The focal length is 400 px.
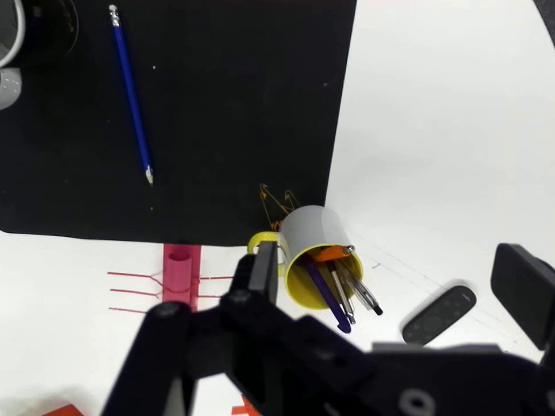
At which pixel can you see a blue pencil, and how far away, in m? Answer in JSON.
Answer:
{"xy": [132, 93], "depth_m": 0.408}

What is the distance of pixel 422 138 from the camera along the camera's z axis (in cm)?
45.0

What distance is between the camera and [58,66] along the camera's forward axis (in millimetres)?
401

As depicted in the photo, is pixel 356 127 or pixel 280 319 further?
pixel 356 127

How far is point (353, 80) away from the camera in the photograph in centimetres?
42.1

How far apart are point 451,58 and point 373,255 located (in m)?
0.252

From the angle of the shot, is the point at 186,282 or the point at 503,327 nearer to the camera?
the point at 186,282

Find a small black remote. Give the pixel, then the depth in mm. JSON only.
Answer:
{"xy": [439, 314], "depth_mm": 542}

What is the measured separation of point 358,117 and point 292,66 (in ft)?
0.301

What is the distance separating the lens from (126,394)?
0.262 ft

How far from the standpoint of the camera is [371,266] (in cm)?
51.4

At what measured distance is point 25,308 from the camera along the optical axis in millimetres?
510

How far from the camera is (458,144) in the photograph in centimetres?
45.5

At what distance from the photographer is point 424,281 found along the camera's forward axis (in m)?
0.529

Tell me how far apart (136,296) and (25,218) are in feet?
0.500

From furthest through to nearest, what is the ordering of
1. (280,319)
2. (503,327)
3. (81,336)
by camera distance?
(503,327) > (81,336) > (280,319)

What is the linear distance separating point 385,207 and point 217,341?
404 mm

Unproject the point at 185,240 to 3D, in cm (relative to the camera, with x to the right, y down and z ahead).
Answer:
(-10.9, 3.8, 48.2)

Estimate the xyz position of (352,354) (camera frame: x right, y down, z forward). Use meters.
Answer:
(0.016, 0.032, 0.085)

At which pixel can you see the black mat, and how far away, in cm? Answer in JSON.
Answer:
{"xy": [231, 116], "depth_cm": 42.8}
